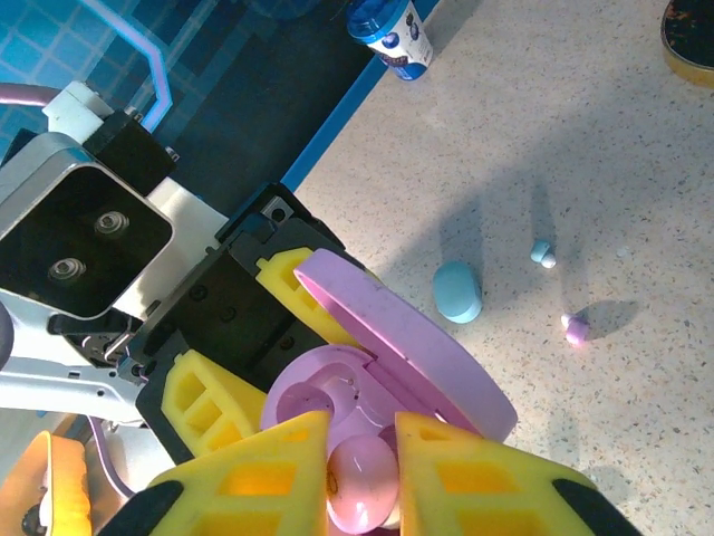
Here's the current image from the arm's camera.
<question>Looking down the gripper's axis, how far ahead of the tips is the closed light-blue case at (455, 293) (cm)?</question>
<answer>The gripper's remaining advance to be level with the closed light-blue case at (455, 293) is 28.5 cm.</answer>
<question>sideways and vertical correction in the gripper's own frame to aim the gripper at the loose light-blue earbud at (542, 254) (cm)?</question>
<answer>In the gripper frame, pointing the fingers straight at the loose light-blue earbud at (542, 254) calls for a shift of 15.8 cm to the right and 8.2 cm down.</answer>
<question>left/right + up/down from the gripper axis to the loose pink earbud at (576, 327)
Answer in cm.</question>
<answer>To center the loose pink earbud at (576, 327) on the tool axis, the gripper moves 16.6 cm to the right and 11.5 cm down.</answer>
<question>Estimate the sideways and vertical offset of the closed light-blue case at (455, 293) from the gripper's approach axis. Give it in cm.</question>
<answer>The sideways and vertical offset from the gripper's axis to the closed light-blue case at (455, 293) is 8.7 cm to the right and 12.3 cm down.</answer>
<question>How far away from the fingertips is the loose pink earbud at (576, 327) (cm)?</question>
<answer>The distance from the fingertips to the loose pink earbud at (576, 327) is 29.6 cm.</answer>
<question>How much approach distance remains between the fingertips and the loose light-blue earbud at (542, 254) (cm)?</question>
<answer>The approach-axis offset between the TCP and the loose light-blue earbud at (542, 254) is 28.1 cm.</answer>
